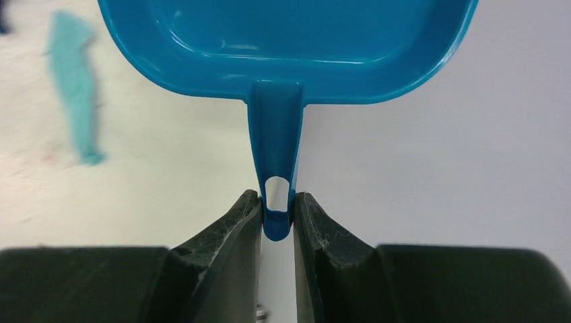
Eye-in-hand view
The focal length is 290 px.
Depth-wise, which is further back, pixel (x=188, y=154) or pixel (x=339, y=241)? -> pixel (x=188, y=154)
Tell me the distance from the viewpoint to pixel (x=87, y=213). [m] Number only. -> 0.322
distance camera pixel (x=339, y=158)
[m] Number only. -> 0.397
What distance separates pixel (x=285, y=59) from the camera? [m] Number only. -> 0.137
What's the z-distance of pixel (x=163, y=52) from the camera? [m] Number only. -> 0.126
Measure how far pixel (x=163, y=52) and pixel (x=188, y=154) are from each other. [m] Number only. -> 0.254
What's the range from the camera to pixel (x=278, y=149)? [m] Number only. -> 0.126
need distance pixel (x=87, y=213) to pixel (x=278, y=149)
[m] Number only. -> 0.298
